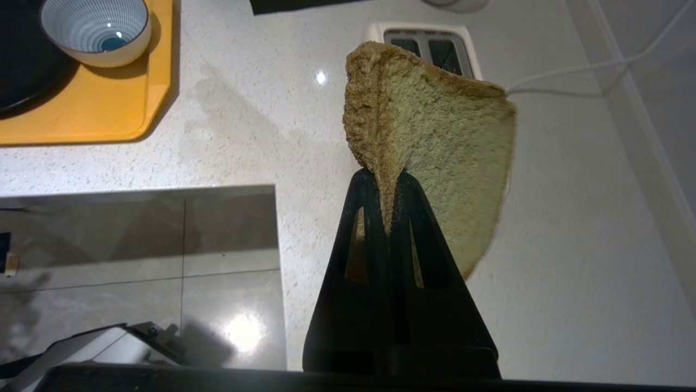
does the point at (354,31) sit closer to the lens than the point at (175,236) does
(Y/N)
Y

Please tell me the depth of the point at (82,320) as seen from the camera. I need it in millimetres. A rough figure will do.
1111

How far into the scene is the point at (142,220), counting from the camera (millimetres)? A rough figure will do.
1245

